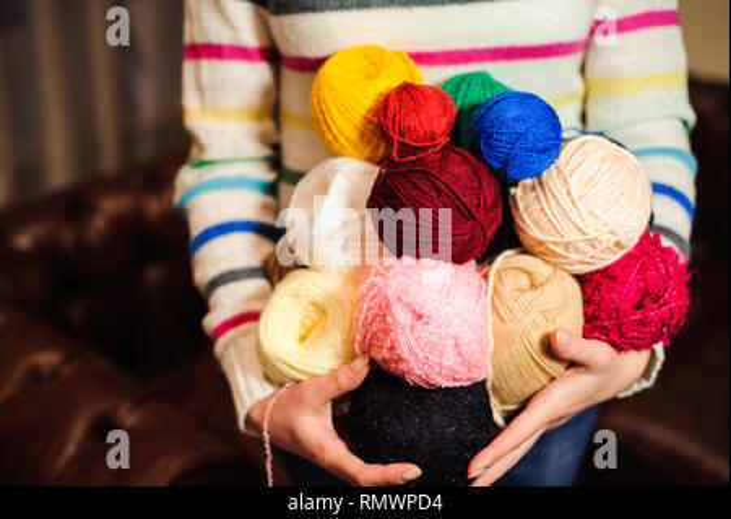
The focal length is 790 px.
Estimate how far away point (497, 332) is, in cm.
53.1
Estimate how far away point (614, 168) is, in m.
0.519
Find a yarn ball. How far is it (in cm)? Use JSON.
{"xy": [527, 326], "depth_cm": 52.6}
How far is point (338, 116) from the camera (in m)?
0.526
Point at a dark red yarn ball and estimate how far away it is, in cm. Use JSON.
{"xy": [434, 194], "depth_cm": 49.3}
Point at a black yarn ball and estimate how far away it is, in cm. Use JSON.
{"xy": [419, 427], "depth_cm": 51.6}
